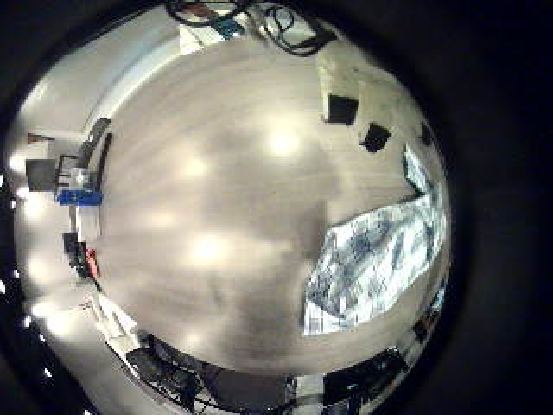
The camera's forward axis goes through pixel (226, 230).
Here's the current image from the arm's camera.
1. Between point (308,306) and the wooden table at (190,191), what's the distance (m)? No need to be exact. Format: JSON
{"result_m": 0.30}
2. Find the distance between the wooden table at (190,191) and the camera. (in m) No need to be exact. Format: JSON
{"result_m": 0.25}
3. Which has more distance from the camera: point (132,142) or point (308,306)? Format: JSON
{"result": "point (132,142)"}
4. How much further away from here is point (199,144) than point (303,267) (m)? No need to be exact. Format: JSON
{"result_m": 0.05}
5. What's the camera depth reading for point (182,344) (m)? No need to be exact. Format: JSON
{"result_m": 0.31}
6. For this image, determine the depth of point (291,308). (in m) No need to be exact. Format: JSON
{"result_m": 0.19}
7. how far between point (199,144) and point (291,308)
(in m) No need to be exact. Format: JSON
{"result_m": 0.36}
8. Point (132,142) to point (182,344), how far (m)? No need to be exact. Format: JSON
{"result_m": 0.70}
